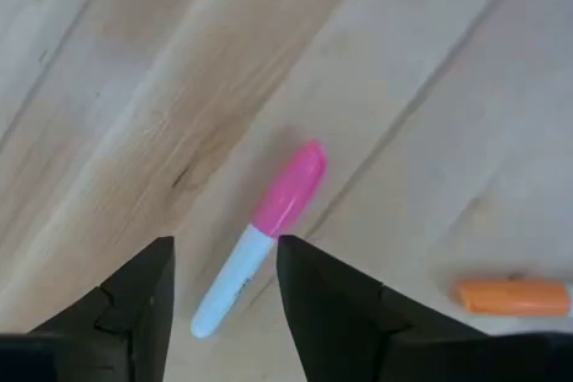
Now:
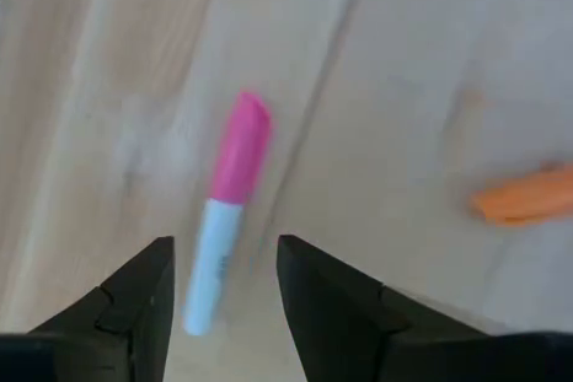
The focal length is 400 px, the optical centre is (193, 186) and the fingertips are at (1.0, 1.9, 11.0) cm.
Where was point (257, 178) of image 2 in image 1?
[294, 222]
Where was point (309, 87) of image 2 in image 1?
[365, 155]
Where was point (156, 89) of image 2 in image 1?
[230, 108]
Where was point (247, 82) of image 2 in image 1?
[315, 132]
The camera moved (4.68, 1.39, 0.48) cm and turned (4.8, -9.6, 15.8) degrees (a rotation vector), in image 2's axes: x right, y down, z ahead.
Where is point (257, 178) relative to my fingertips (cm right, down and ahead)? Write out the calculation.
Match in image 1: (294, 222)
Lens distortion: small
Without the rotation = (294, 222) rotated by (-4.8, 9.6, -15.8) degrees = (381, 218)
Parallax in x = 381 - 257 = 124 px
Pixels from centre = 381 - 193 = 188 px
Depth = (focal length × move right - pixels from centre × move ahead) / parallax = (400 × 4.68 - 188 × 0.48) / 124 = (1872 - 90.24) / 124 = 1781.76 / 124 = 14.4 cm
Right of the camera = (x - centre x) × depth / focal length = (257 - 193) × 14.4 / 400 = 2.3 cm
Down from the camera = (y - centre y) × depth / focal length = (178 - 186) × 14.4 / 400 = -0.3 cm
Offset = (right, down, depth) - fingertips = (2.3, -0.3, 14.4) - (1.0, 1.9, 11.0) = (1.3, -2.2, 3.4) cm
Between the fingers? no
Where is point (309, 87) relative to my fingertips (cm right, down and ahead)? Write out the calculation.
Match in image 1: (365, 155)
Lens distortion: small
Without the rotation = (365, 155) rotated by (-4.8, 9.6, -15.8) degrees = (437, 128)
Parallax in x = 437 - 309 = 128 px
Pixels from centre = 437 - 193 = 244 px
Depth = (focal length × move right - pixels from centre × move ahead) / parallax = (400 × 4.68 - 244 × 0.48) / 128 = (1872 - 117.12) / 128 = 1754.88 / 128 = 13.7 cm
Right of the camera = (x - centre x) × depth / focal length = (309 - 193) × 13.7 / 400 = 4.0 cm
Down from the camera = (y - centre y) × depth / focal length = (87 - 186) × 13.7 / 400 = -3.4 cm
Offset = (right, down, depth) - fingertips = (4.0, -3.4, 13.7) - (1.0, 1.9, 11.0) = (3.0, -5.3, 2.7) cm
Between the fingers? no
